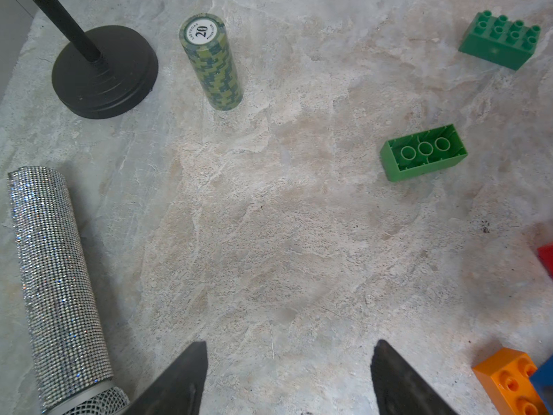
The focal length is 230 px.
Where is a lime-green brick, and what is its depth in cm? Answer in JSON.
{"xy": [422, 152], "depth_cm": 21.4}
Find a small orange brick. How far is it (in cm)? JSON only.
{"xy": [504, 372], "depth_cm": 16.1}
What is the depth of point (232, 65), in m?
0.222
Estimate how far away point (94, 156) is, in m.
0.243
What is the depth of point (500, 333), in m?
0.182
